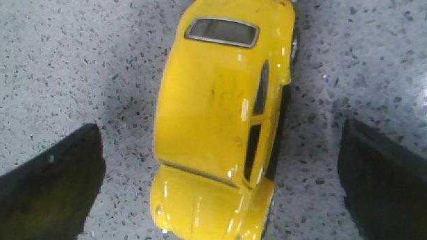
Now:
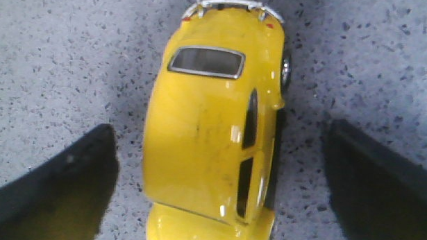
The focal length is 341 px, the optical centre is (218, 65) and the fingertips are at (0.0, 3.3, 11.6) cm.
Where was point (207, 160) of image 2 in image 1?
[220, 121]
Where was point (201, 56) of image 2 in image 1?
[216, 27]
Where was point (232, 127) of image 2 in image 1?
[245, 92]
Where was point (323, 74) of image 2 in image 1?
[328, 55]
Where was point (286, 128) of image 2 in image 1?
[290, 104]
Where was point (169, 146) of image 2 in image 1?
[183, 108]
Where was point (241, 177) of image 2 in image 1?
[250, 142]
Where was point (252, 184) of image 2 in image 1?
[258, 150]
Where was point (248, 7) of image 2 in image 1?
out of view
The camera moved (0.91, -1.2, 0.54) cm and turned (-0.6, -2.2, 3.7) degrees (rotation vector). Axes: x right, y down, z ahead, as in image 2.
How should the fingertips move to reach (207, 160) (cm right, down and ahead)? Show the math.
In image 1: (220, 121)
Lens distortion: small
Without the rotation = (220, 121) rotated by (0.6, 2.2, -3.7) degrees = (237, 117)
Shift in y = 117 - 160 = -43 px
Pixels from centre = 117 - 65 = 52 px
Depth = (focal length * move down - pixels from centre * move ahead) / shift = (341 * (-1.2) - 52 * 0.54) / (-43) = (-409.2 - 28.08) / (-43) = -437.28 / (-43) = 10.2 cm
Right of the camera = (x - centre x) * depth / focal length = (207 - 218) * 10.2 / 341 = -0.3 cm
Down from the camera = (y - centre y) * depth / focal length = (160 - 65) * 10.2 / 341 = 2.8 cm
From the fingertips = (right, down, depth) - fingertips = (-0.3, 2.8, 10.2) - (0.0, 3.3, 11.6) = (-0.3, -0.5, -1.4) cm
Is that point where the fingertips would close? yes
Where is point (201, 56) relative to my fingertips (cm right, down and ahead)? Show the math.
In image 1: (216, 27)
Lens distortion: small
Without the rotation = (216, 27) rotated by (0.6, 2.2, -3.7) degrees = (227, 23)
Shift in y = 23 - 56 = -33 px
Pixels from centre = 23 - 65 = -42 px
Depth = (focal length * move down - pixels from centre * move ahead) / shift = (341 * (-1.2) - (-42) * 0.54) / (-33) = (-409.2 - (-22.68)) / (-33) = -386.52 / (-33) = 11.7 cm
Right of the camera = (x - centre x) * depth / focal length = (201 - 218) * 11.7 / 341 = -0.6 cm
Down from the camera = (y - centre y) * depth / focal length = (56 - 65) * 11.7 / 341 = -0.3 cm
From the fingertips = (right, down, depth) - fingertips = (-0.6, -0.3, 11.7) - (0.0, 3.3, 11.6) = (-0.6, -3.6, 0.1) cm
Is that point where the fingertips would close? no
